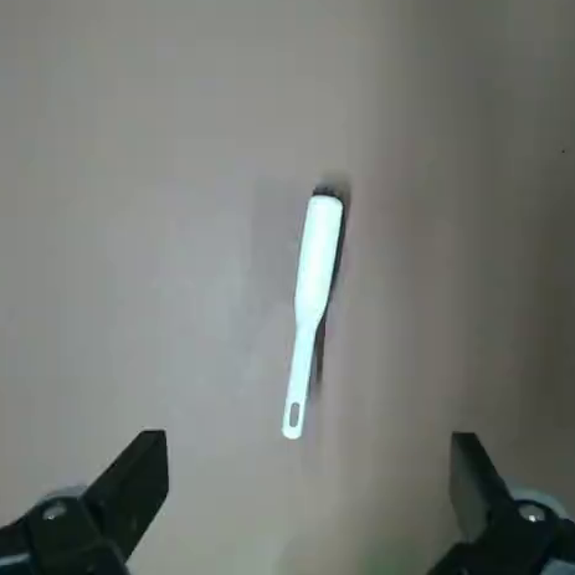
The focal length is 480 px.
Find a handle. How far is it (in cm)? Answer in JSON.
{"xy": [306, 333], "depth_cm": 56.2}
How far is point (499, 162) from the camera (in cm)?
57.8
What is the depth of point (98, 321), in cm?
60.6
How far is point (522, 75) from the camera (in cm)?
56.1
